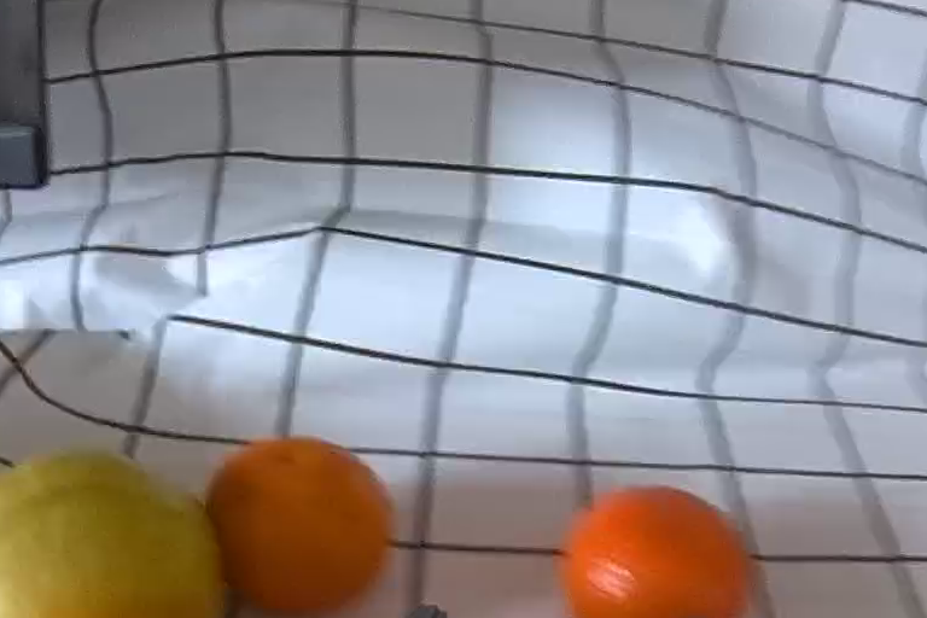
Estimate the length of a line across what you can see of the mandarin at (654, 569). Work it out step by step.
Real span ≈ 4.5 cm
Edge pixels: (571, 611), (734, 530)
Apparent span = √((734 − 571)² + (611 − 530)²) = 182 px
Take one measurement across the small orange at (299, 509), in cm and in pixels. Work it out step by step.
Real span ≈ 4.4 cm
Edge pixels: (281, 438), (326, 610)
Apparent span = √((326 − 281)² + (610 − 438)²) = 178 px
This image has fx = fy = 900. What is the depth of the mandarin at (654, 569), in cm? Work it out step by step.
Distance = focal length × real span ÷ apparent span = 900 × 4.5 ÷ 182 = 22.3 cm
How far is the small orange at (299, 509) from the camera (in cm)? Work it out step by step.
Distance = focal length × real span ÷ apparent span = 900 × 4.4 ÷ 178 = 22.2 cm
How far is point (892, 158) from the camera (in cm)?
35.7
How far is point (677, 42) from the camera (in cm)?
33.5
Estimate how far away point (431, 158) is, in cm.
29.9
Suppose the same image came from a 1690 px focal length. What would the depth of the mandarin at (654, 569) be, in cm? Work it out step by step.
Distance = focal length × real span ÷ apparent span = 1690 × 4.5 ÷ 182 = 41.8 cm
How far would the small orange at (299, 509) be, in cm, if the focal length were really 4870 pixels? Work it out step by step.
Distance = focal length × real span ÷ apparent span = 4870 × 4.4 ÷ 178 = 120.4 cm
